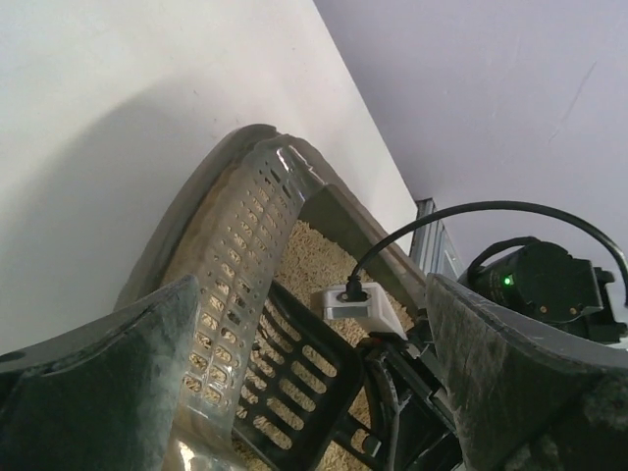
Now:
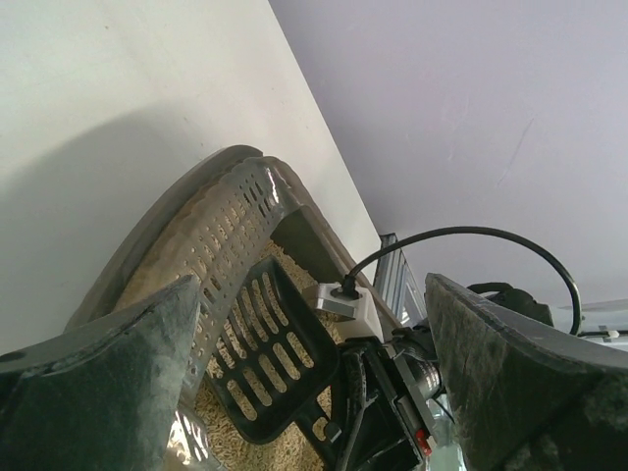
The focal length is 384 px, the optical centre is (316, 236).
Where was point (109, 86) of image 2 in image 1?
[105, 64]
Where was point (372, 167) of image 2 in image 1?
[406, 127]
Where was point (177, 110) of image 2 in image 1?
[185, 84]
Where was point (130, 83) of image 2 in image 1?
[130, 58]
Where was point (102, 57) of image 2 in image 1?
[95, 30]
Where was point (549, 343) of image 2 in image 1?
on the gripper
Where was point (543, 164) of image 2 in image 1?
[605, 116]
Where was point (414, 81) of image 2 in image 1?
[454, 28]
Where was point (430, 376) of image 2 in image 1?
hidden
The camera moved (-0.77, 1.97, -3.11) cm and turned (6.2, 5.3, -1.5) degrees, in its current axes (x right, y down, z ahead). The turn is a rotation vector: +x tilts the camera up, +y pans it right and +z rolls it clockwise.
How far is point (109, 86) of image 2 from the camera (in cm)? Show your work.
In image 1: (105, 64)
Lens distortion: small
Without the rotation = (105, 64) rotated by (-6.2, -5.3, 1.5) degrees = (71, 98)
Disparity in x = 71 - 109 = -38 px
Pixels from centre = 71 - 316 = -245 px
Depth = (focal length * move right - pixels from centre * move ahead) / disparity = (384 * (-0.77) - (-245) * (-3.11)) / (-38) = (-295.68 - 761.95) / (-38) = -1057.63 / (-38) = 27.8 cm
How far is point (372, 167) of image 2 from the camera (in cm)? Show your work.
In image 1: (406, 127)
Lens distortion: small
Without the rotation = (406, 127) rotated by (-6.2, -5.3, 1.5) degrees = (370, 174)
Disparity in y = 174 - 167 = 7 px, too small to triangulate
Depth ≈ 76.8 cm
